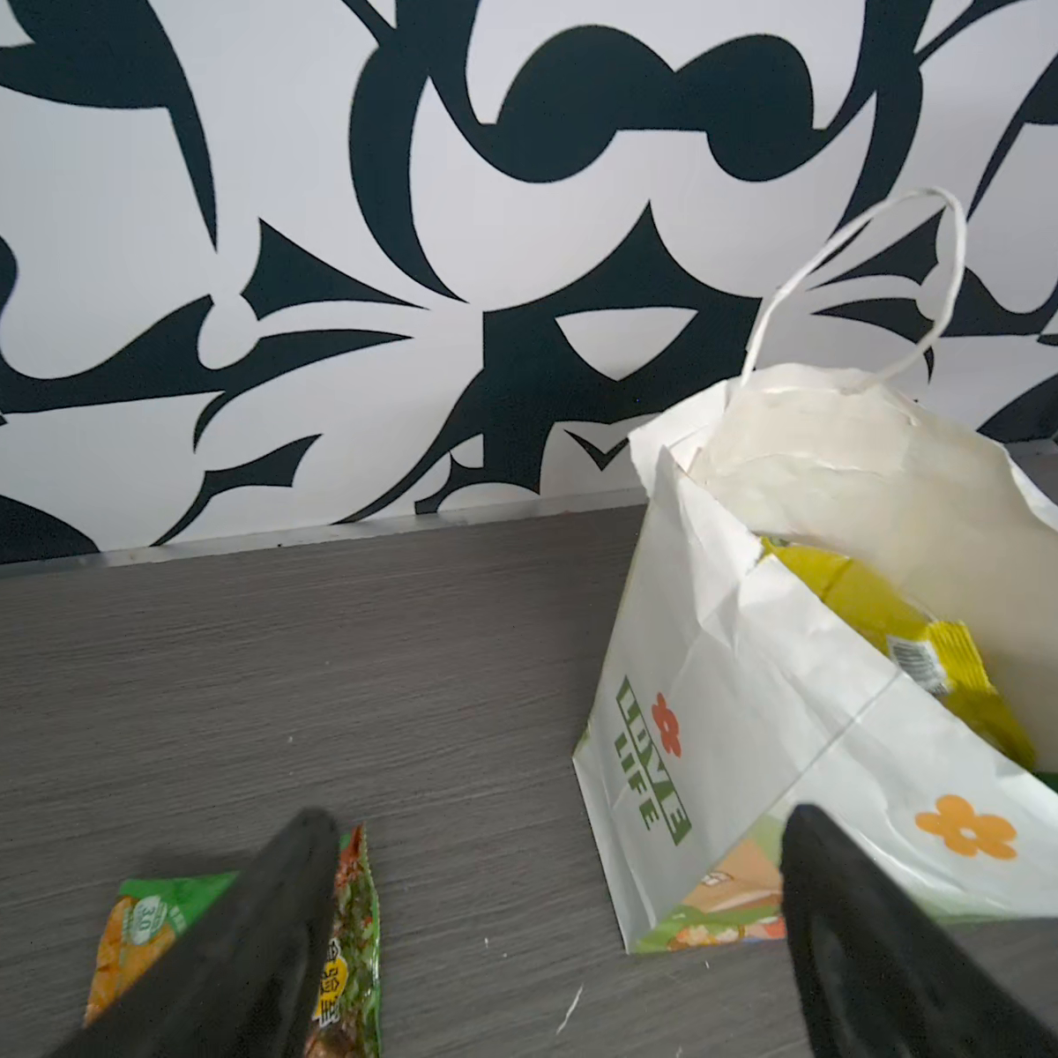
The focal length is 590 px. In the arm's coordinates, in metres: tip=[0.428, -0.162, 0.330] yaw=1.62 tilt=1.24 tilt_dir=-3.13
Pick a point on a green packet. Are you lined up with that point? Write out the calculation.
Green packet: at (158, 905)
Where the gripper would land if lowered vertically: (497, 1037)
Offset right in the picture ≈ -0.184 m
Offset up in the picture ≈ 0.050 m
Picture right, in the arm's axes = (cos(yaw), sin(yaw)) = (cos(1.62), sin(1.62)) = (-0.049, 0.999)
Picture up, in the arm's axes = (-sin(yaw), cos(yaw)) = (-0.999, -0.049)
Move = offset right * picture right + offset up * picture up = -0.184 * (-0.049, 0.999) + 0.050 * (-0.999, -0.049) = (-0.041, -0.186) m
New position = tip + move = (0.428, -0.162) + (-0.041, -0.186) = (0.387, -0.348) m
Length of the move = sqrt((-0.041)^2 + (-0.186)^2) = 0.190 m
Lined up (within 0.02 m)? 0.190 >= 0.02, so no
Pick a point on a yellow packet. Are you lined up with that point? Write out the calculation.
Yellow packet: at (934, 648)
Where the gripper would land if lowered vertically: (497, 1037)
Offset right in the picture ≈ 0.180 m
Offset up in the picture ≈ 0.107 m
Picture right, in the arm's axes = (cos(yaw), sin(yaw)) = (cos(1.62), sin(1.62)) = (-0.049, 0.999)
Picture up, in the arm's axes = (-sin(yaw), cos(yaw)) = (-0.999, -0.049)
Move = offset right * picture right + offset up * picture up = 0.180 * (-0.049, 0.999) + 0.107 * (-0.999, -0.049) = (-0.116, 0.175) m
New position = tip + move = (0.428, -0.162) + (-0.116, 0.175) = (0.312, 0.013) m
Length of the move = sqrt((-0.116)^2 + 0.175^2) = 0.210 m
Lined up (within 0.02 m)? 0.210 >= 0.02, so no
